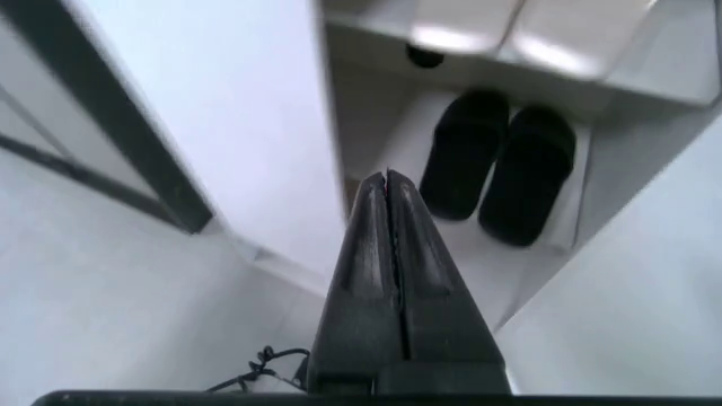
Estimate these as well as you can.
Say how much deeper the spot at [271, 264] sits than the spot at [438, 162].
~347 millimetres

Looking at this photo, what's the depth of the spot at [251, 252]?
~822 millimetres

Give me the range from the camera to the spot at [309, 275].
~783 millimetres

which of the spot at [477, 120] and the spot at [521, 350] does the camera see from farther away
the spot at [521, 350]

